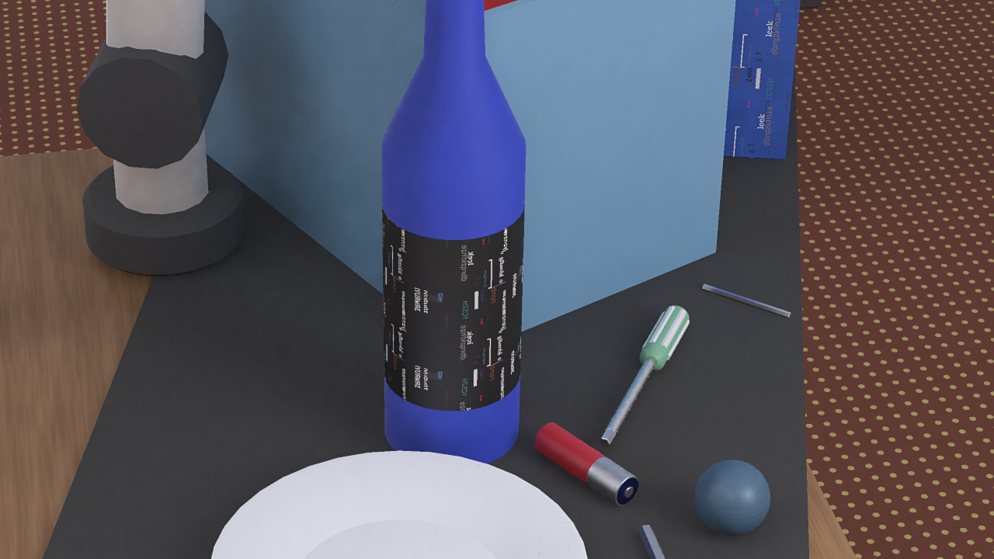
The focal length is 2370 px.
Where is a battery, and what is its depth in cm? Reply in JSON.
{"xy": [586, 463], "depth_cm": 129.5}
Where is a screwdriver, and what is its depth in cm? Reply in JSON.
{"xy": [650, 362], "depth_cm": 138.5}
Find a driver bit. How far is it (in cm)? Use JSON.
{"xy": [746, 300], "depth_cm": 145.7}
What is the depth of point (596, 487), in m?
1.291
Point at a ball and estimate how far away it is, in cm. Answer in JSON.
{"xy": [732, 498], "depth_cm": 124.6}
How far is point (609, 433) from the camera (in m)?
1.327
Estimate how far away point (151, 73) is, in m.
1.402
